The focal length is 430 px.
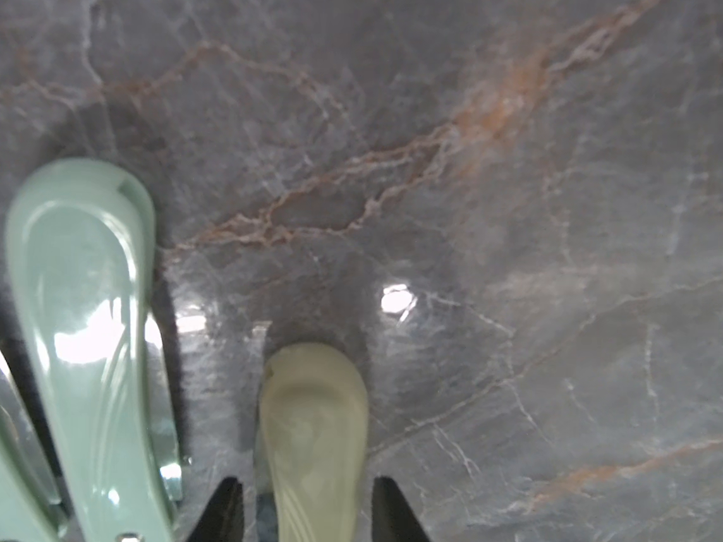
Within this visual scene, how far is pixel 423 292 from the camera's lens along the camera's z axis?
0.087 m

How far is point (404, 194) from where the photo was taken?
7.6 centimetres

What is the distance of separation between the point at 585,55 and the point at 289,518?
99mm

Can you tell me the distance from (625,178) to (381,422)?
0.067 meters

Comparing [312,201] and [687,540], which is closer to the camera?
[312,201]

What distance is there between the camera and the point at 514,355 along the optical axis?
0.099 metres

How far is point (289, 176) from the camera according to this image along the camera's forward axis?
0.070 meters

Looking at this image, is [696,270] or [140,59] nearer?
[140,59]

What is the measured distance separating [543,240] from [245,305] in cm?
5.7

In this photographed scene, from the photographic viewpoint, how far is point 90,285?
63 millimetres

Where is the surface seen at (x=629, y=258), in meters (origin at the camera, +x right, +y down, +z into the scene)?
(0.051, -0.002, 0.091)

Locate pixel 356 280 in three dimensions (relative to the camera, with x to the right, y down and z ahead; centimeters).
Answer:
(-0.2, 0.2, 8.3)

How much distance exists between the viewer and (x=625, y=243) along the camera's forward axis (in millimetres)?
89

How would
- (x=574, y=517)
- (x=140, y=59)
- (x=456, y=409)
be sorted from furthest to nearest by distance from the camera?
(x=574, y=517) > (x=456, y=409) > (x=140, y=59)

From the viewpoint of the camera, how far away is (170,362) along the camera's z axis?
0.278 ft

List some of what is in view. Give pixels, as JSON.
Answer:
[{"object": "beige fruit knife", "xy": [313, 468]}]

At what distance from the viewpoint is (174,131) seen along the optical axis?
63 millimetres

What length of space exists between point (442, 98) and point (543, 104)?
0.017 m
